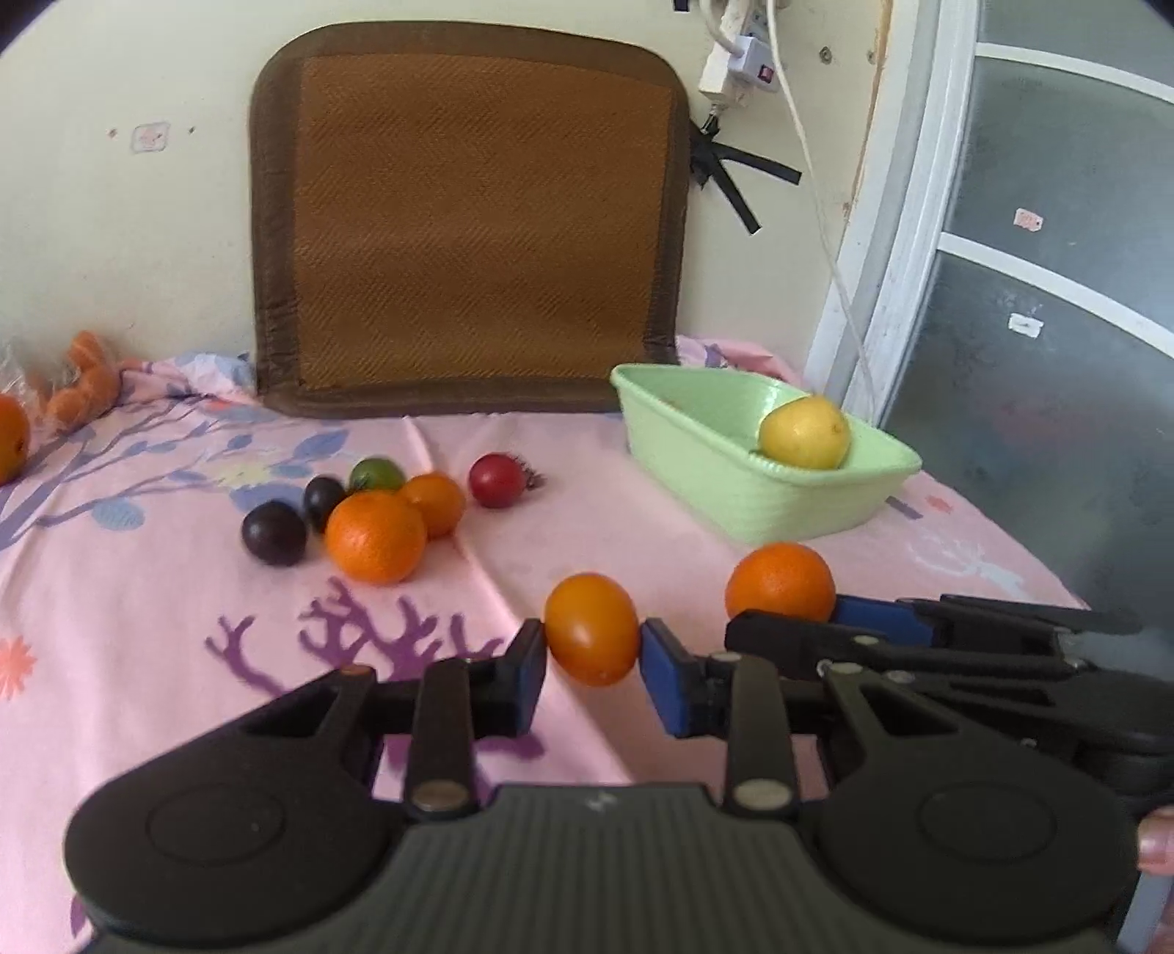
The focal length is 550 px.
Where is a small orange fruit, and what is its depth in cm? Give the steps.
Position in the image: (434, 494)
Edge pixels: (419, 475), (454, 527)
Span in the image = sqrt((454 - 419)^2 + (527 - 475)^2) = 63 px
Actual span ≈ 2.8 cm
Distance from the camera = focal length * actual span / span in the image = 550 * 2.8 / 63 = 24.4 cm
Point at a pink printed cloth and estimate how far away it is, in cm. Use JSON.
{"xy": [144, 630], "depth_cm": 14.7}
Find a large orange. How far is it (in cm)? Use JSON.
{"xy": [780, 577], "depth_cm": 17.9}
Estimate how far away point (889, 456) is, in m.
0.34
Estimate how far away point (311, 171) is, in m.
0.32
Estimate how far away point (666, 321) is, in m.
0.52
